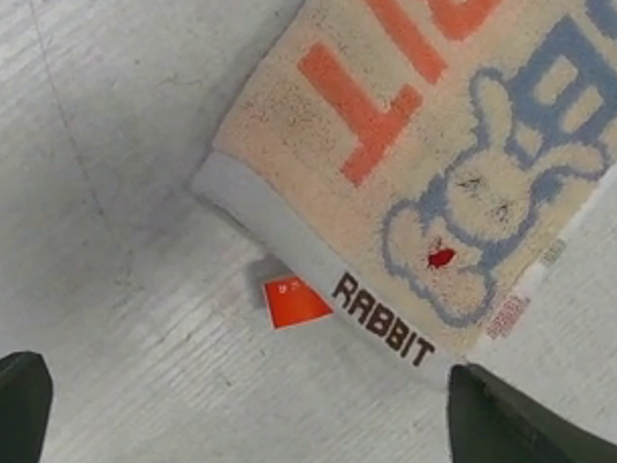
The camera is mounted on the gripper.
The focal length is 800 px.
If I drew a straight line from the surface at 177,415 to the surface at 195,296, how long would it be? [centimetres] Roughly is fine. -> 4 centimeters
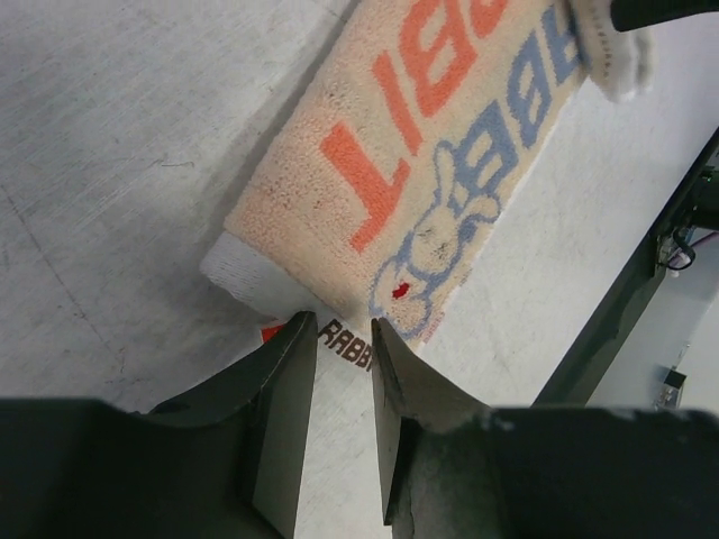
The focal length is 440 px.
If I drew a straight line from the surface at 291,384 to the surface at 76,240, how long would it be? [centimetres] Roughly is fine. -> 6 centimeters
